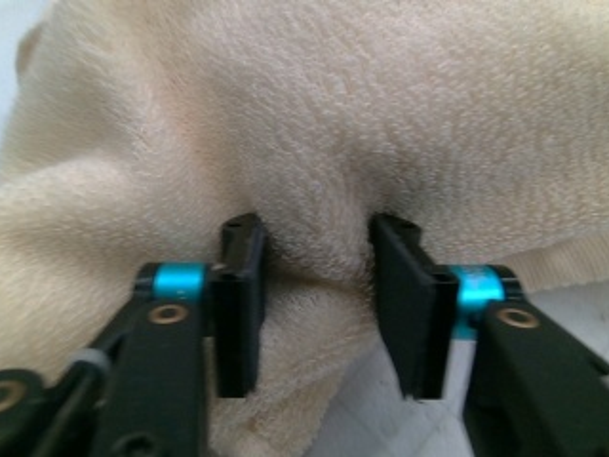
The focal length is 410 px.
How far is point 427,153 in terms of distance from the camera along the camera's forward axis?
94 mm

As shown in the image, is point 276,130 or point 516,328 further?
point 276,130

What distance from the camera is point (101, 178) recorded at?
0.093 metres

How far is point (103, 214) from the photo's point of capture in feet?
0.299

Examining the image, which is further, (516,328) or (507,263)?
(507,263)

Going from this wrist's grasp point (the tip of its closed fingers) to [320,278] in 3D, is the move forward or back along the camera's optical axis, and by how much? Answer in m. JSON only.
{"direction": "back", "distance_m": 0.018}

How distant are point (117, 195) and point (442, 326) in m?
0.074

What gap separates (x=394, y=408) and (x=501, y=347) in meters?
0.053

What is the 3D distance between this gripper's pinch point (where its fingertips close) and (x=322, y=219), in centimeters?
2.1

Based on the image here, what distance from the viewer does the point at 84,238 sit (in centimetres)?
9.1

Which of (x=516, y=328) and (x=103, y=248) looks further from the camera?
(x=103, y=248)

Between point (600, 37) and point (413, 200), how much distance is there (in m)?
0.053

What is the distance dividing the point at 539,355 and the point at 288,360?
46 mm

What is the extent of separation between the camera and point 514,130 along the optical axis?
0.096m

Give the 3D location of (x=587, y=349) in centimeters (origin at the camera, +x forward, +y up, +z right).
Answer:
(6.7, -1.9, 4.4)

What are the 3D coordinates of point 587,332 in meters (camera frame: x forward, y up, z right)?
(0.128, -0.031, 0.083)

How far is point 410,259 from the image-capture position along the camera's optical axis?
0.261 feet

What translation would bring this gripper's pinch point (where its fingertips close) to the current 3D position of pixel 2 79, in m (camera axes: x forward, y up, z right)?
(0.048, 0.069, -0.127)

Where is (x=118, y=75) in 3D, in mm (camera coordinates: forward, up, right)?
(97, 37, -45)

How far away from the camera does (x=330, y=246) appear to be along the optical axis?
0.093m

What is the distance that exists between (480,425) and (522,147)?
6.1cm

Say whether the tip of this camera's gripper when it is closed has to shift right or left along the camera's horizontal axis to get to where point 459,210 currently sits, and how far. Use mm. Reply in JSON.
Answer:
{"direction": "right", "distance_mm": 34}

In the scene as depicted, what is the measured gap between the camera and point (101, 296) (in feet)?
0.301

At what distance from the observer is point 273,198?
0.311 feet

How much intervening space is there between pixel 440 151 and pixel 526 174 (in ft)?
0.075
